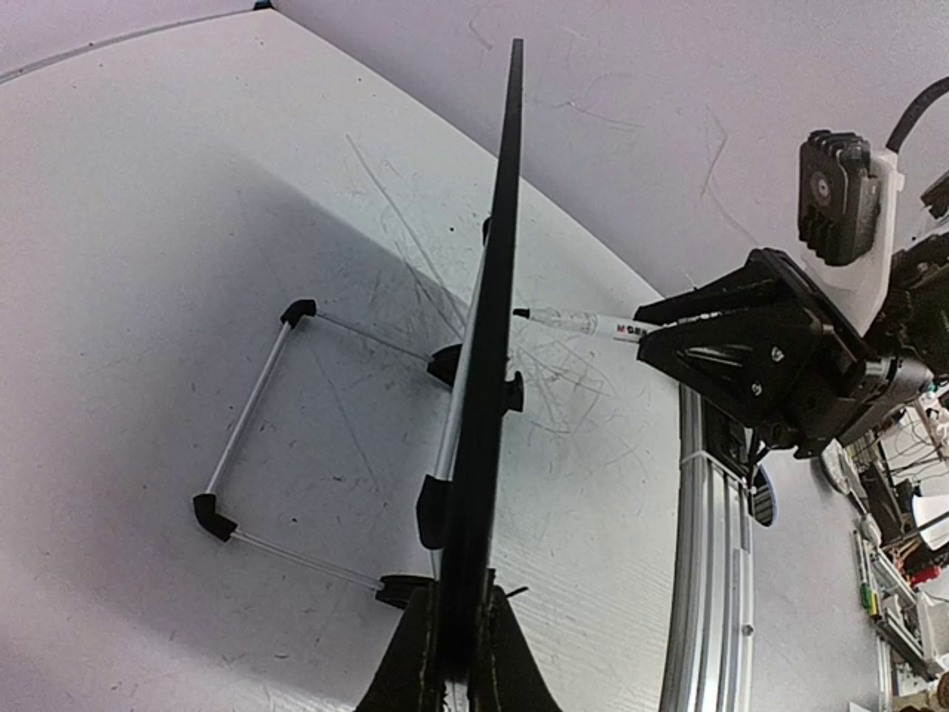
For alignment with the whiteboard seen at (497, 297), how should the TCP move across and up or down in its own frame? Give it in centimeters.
0.6 cm to the right and 5.5 cm up.

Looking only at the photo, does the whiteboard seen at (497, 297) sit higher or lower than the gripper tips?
Higher.

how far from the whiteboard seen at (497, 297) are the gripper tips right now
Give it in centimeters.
6.1 cm.

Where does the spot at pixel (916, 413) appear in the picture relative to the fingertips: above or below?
Above.

